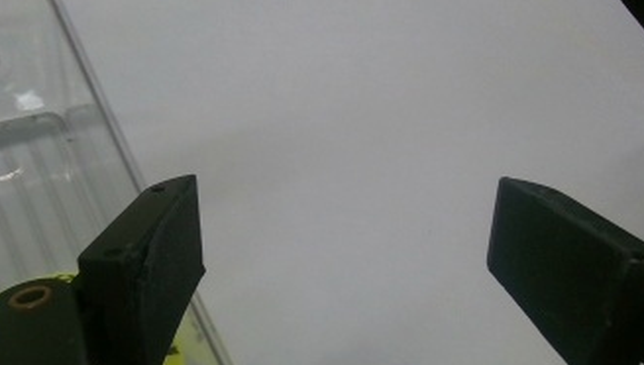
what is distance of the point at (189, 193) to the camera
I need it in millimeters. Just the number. 93
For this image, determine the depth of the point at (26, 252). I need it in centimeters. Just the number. 16.2
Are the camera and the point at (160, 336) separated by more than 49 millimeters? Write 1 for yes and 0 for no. 1
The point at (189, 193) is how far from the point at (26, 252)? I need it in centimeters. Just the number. 11.5
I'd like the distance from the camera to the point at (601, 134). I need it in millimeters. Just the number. 371
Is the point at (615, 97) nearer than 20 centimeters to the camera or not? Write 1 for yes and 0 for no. 0
